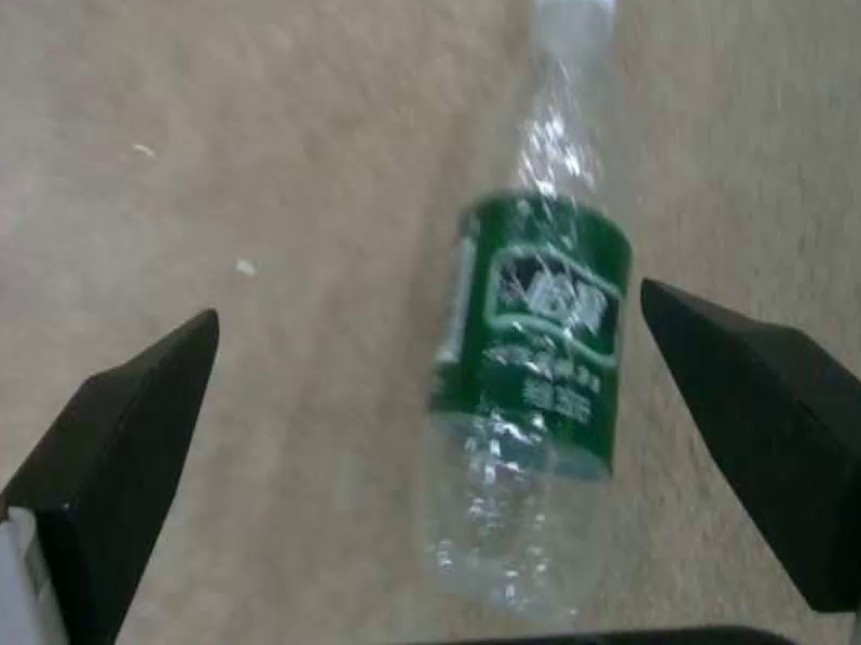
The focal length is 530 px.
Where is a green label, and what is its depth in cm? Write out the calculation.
Position in the image: (528, 355)
Endpoints: (454, 311), (621, 338)
Apparent span = √((621 - 454)² + (338 - 311)²) = 169 px
Real span ≈ 5.1 cm
Distance from the camera = focal length · real span / apparent span = 530 · 5.1 / 169 = 16.0 cm
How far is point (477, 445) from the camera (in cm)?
15.4
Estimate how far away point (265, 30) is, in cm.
23.8
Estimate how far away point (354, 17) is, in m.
0.241
